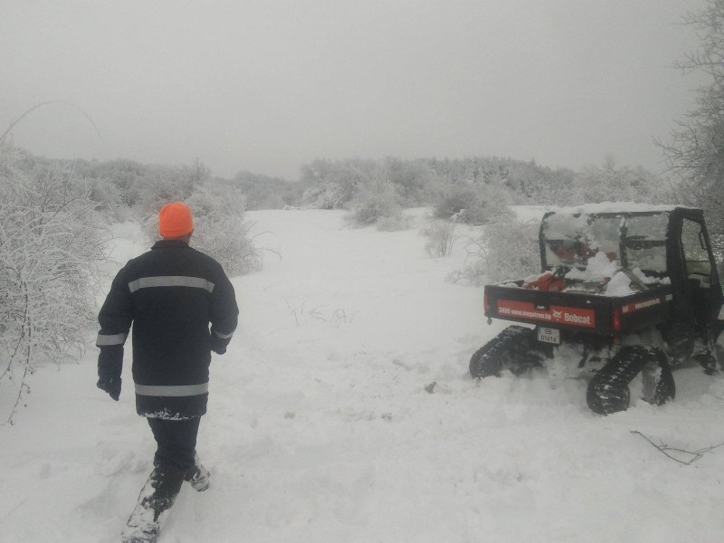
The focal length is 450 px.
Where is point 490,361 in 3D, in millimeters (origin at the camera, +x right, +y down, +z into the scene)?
(1423, 994, 5008)

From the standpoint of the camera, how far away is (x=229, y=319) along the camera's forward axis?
2871 millimetres

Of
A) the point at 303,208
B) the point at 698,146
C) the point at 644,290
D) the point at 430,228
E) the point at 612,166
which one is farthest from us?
the point at 303,208

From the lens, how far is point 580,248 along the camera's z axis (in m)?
5.67

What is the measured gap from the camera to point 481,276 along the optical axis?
1063 cm

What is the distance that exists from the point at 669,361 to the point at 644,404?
43.7 inches

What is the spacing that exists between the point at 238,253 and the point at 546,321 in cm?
1033

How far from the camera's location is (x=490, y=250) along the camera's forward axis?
11.5 m

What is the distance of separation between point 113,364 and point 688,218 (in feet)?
18.8

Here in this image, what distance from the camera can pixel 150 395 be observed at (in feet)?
8.89

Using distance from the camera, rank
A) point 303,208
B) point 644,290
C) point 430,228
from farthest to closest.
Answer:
point 303,208 > point 430,228 > point 644,290

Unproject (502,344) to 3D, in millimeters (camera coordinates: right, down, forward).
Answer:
(1598, 827, 5152)

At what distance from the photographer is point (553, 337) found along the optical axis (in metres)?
4.73

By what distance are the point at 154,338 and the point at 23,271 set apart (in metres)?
1.82

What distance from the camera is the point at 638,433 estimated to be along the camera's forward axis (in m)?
3.62

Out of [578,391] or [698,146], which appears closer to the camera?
[578,391]

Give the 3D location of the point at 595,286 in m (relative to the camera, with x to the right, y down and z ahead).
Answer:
(2.69, 0.17, 5.24)

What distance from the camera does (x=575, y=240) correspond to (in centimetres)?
568

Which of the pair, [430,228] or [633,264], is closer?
[633,264]

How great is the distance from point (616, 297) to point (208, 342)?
350cm

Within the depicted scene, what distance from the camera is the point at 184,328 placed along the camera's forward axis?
275cm

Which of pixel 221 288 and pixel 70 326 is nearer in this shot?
pixel 221 288

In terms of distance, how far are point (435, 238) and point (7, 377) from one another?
1219 centimetres
